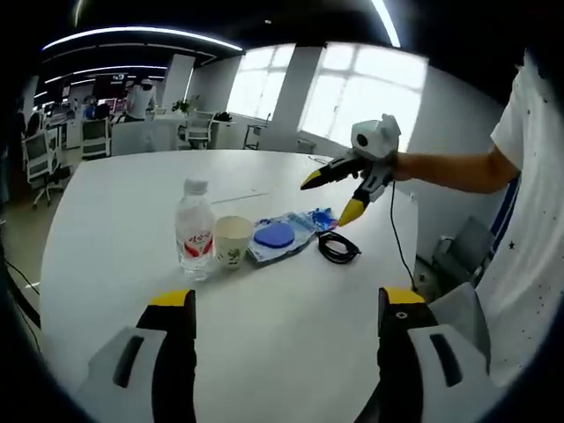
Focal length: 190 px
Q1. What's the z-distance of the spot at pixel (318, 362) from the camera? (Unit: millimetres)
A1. 198

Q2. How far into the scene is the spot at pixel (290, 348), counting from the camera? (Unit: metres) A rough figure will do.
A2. 0.21

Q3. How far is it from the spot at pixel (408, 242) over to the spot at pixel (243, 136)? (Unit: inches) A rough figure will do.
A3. 139

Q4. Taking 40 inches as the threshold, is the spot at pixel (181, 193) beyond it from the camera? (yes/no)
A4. no

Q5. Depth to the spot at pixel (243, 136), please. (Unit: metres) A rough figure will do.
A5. 3.45

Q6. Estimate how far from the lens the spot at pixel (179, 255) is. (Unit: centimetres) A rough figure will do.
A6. 25

